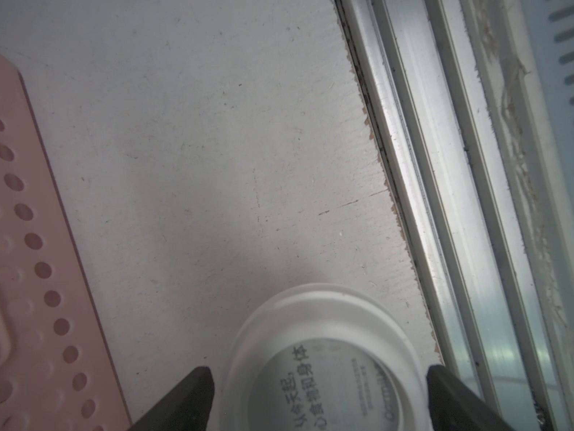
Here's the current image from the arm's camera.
Input: Please say if the salmon-pink basket at (24,335) is on the left or right of the tool.
Output: left
Input: gripper pushed 0.6 cm where it points... still short of the salmon-pink basket at (24,335)?
Output: yes
